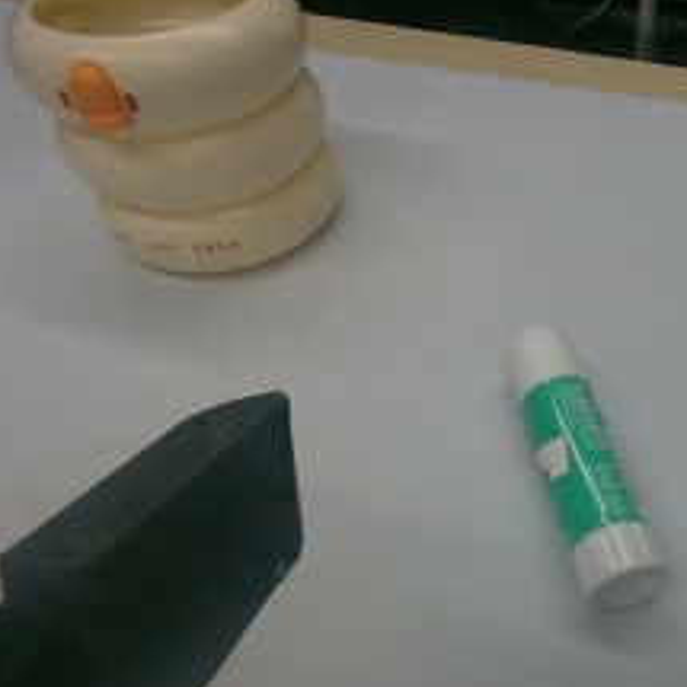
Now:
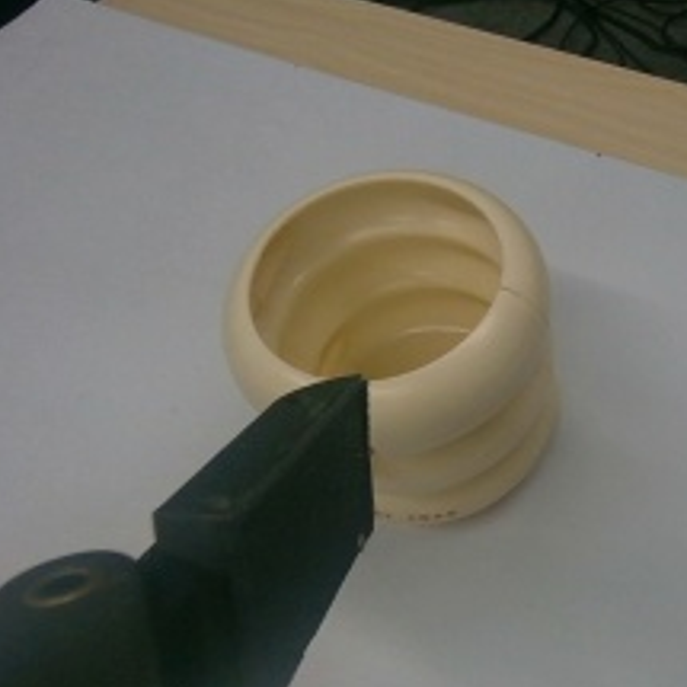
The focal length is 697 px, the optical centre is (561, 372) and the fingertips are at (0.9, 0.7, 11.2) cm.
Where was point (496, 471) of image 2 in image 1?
[281, 195]
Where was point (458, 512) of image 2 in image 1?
[240, 250]
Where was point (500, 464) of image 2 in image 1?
[281, 188]
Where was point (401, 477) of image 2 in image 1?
[175, 168]
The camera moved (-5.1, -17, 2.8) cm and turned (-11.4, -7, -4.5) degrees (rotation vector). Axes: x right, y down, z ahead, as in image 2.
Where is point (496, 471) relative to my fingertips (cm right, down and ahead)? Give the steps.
Same point in image 1: (281, 195)
Lens distortion: small
With the camera's turn undone = (281, 195) rotated by (11.4, 7, 4.5) degrees = (379, 29)
Shift in y = 29 - 471 = -442 px
Pixels from centre = 29 - 372 = -343 px
Depth = (focal length × move down - pixels from centre × move ahead) / shift = (697 × (-17) - (-343) × 2.8) / (-442) = (-11849 - (-960.4)) / (-442) = -10888.6 / (-442) = 24.6 cm
Right of the camera = (x - centre x) × depth / focal length = (496 - 561) × 24.6 / 697 = -2.3 cm
Down from the camera = (y - centre y) × depth / focal length = (471 - 372) × 24.6 / 697 = 3.5 cm
Offset = (right, down, depth) - fingertips = (-2.3, 3.5, 24.6) - (0.9, 0.7, 11.2) = (-3.2, 2.8, 13.4) cm
Between the fingers? no
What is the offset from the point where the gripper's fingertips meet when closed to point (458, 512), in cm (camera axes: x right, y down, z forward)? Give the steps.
Same point in image 1: (240, 250)
Lens distortion: small
With the camera's turn undone = (240, 250) rotated by (11.4, 7, 4.5) degrees = (339, 87)
Shift in y = 87 - 512 = -425 px
Pixels from centre = 87 - 372 = -285 px
Depth = (focal length × move down - pixels from centre × move ahead) / shift = (697 × (-17) - (-285) × 2.8) / (-425) = (-11849 - (-798)) / (-425) = -11051 / (-425) = 26.0 cm
Right of the camera = (x - centre x) × depth / focal length = (458 - 561) × 26.0 / 697 = -3.8 cm
Down from the camera = (y - centre y) × depth / focal length = (512 - 372) × 26.0 / 697 = 5.2 cm
Offset = (right, down, depth) - fingertips = (-3.8, 5.2, 26.0) - (0.9, 0.7, 11.2) = (-4.7, 4.5, 14.8) cm
Between the fingers? no
